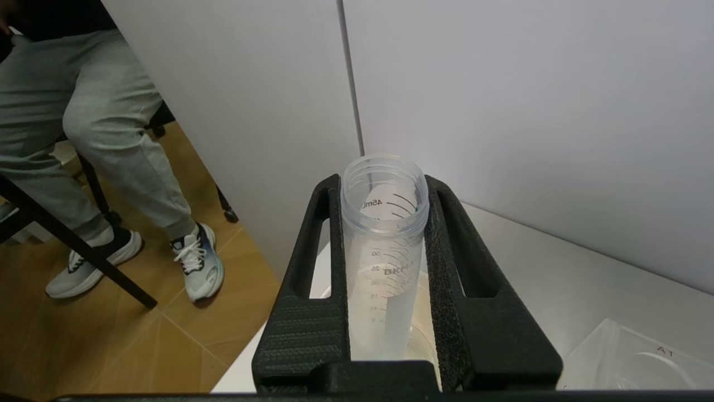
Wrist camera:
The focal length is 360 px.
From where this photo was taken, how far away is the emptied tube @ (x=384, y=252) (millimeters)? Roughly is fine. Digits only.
119

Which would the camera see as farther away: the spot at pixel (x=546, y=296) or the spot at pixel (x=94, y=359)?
spot at pixel (x=94, y=359)

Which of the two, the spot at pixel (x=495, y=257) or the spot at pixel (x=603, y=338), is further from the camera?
spot at pixel (x=495, y=257)

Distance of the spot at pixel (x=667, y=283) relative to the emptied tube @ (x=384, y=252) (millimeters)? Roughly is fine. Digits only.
275

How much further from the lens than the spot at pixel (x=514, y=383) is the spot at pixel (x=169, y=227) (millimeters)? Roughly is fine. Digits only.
1058

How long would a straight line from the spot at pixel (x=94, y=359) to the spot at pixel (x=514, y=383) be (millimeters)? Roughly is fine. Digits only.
1406

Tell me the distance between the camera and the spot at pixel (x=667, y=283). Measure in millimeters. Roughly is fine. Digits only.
268

